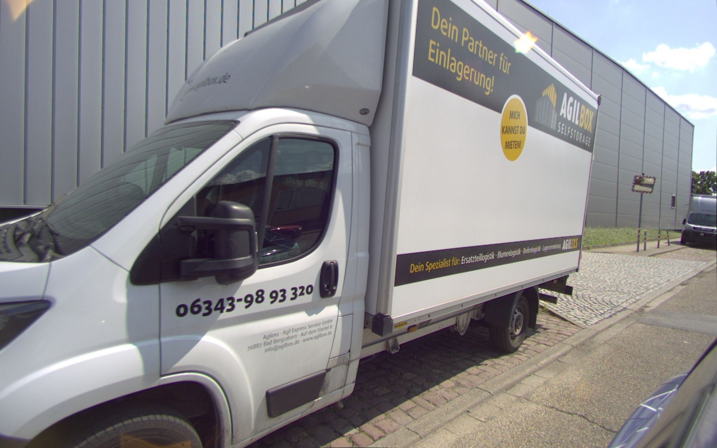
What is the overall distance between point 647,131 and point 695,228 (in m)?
8.46

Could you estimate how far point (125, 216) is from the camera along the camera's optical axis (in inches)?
61.4

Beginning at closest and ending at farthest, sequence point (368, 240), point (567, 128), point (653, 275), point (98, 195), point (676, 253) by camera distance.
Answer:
point (368, 240) → point (98, 195) → point (567, 128) → point (653, 275) → point (676, 253)

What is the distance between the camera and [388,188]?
2.49 meters

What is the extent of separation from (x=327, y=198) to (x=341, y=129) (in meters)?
0.43

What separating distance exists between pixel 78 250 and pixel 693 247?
27.3 m

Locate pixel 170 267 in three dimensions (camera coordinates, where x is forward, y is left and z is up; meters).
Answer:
(3.25, 1.61, -0.40)

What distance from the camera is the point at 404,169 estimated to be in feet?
7.84

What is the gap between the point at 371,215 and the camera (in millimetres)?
2503

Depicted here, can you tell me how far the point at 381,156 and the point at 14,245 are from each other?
6.56ft

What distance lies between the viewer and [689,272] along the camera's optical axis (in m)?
10.9

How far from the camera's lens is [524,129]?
3509 millimetres

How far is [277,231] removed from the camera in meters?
1.87

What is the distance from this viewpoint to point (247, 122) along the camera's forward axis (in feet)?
6.27

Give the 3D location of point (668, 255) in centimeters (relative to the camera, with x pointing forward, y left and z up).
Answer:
(1548, -1315, -144)

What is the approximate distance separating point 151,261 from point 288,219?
2.20 meters

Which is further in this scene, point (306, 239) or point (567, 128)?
point (567, 128)

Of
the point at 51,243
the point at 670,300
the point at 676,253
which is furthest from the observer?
the point at 676,253

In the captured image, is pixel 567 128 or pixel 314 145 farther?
pixel 567 128

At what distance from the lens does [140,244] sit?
62.9 inches

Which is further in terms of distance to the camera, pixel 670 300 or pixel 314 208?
pixel 670 300

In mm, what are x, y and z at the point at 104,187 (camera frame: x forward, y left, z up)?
(2938, 1973, 244)

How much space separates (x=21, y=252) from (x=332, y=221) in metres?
1.43
